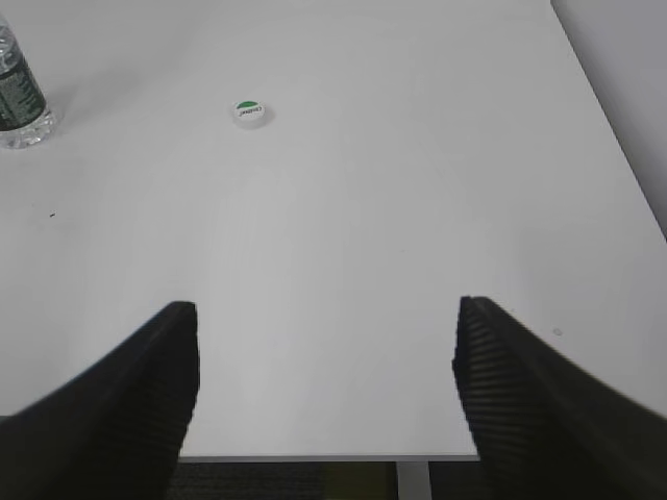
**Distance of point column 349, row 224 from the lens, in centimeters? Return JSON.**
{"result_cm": 42.5}

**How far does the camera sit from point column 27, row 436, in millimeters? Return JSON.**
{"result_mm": 69}

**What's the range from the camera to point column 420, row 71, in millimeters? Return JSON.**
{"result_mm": 549}

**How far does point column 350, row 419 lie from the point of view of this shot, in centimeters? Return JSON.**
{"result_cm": 33.0}

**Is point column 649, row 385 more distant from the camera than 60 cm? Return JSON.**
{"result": false}

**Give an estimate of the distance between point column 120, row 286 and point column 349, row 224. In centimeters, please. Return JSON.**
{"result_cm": 18.3}

